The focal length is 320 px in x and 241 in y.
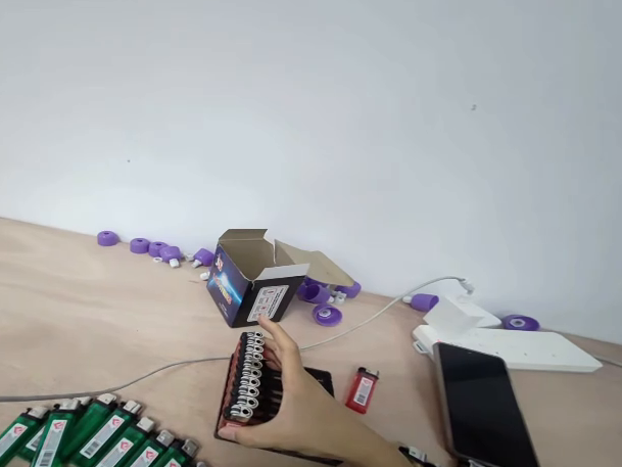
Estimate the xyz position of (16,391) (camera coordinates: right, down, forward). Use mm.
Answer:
(-292, 214, 224)

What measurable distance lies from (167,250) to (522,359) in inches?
22.17

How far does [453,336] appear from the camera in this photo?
0.518 m

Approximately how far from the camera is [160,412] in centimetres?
26.5

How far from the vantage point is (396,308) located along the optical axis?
0.602 metres

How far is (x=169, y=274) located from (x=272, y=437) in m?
0.359

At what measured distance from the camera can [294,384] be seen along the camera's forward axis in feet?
0.889

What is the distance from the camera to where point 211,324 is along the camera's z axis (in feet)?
1.358

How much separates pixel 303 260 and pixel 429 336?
0.225m

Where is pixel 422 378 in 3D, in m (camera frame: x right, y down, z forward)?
(0.136, 0.247, 0.448)

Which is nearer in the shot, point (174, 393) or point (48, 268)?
point (174, 393)

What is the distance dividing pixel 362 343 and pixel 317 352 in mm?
78

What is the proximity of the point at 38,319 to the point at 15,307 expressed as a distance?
1.79 inches

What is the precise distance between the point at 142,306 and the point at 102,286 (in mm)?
83

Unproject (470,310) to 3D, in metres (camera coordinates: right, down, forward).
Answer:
(0.201, 0.142, 0.507)

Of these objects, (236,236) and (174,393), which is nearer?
(174,393)

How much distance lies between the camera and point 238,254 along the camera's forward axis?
0.460 meters

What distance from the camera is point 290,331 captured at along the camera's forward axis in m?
0.470

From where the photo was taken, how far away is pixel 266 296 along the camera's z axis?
1.336 feet

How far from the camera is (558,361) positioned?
553 millimetres
